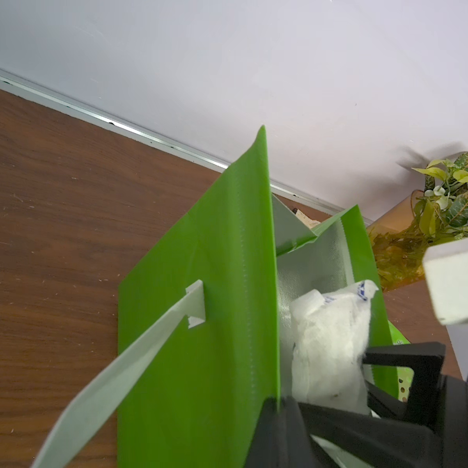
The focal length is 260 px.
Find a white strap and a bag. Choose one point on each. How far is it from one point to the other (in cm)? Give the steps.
White strap: at (93, 405), depth ≈ 10.2 cm
Bag: at (239, 244), depth ≈ 12.6 cm
Difference in the image plane ≈ 8.0 cm
Depth difference = 12.6 - 10.2 = 2.4 cm
Distance = √(difference in the image plane² + depth difference²) = √(8.0² + 2.4²) = 8.4 cm
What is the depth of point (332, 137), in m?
0.496
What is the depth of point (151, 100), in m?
0.415
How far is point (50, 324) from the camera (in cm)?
27.8
